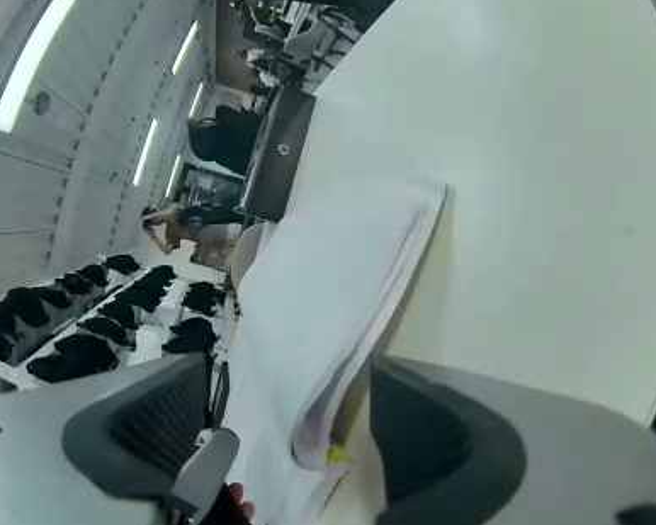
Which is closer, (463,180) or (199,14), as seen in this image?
(463,180)

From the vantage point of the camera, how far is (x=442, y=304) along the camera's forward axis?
0.380 ft

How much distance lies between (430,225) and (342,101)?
9.57 inches

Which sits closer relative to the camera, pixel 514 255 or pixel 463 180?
pixel 514 255

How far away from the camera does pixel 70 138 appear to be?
1.773 m

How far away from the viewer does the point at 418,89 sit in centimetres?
15.4

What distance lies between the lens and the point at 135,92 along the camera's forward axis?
2690mm

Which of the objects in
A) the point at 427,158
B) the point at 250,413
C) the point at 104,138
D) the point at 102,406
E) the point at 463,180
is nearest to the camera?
the point at 102,406

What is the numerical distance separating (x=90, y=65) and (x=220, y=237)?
8.278 ft

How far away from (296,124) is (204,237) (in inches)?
87.69

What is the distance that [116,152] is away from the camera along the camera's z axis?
9.394 ft

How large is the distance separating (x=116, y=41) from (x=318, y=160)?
381.4 cm

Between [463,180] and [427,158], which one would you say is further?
[427,158]

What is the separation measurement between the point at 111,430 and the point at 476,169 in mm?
158

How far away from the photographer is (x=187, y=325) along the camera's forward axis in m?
1.238

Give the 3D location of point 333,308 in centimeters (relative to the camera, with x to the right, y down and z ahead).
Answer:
(0.4, 2.7, 15.0)

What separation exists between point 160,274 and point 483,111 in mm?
2306

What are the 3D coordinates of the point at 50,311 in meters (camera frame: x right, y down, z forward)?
(-1.298, 0.284, 0.799)

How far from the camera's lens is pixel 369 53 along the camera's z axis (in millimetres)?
235

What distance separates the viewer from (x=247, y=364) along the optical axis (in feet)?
1.327

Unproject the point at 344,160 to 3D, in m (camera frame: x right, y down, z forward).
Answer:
(0.018, -0.102, 0.246)

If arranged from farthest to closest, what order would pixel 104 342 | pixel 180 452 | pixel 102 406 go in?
pixel 104 342, pixel 180 452, pixel 102 406

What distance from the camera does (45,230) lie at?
5.969ft
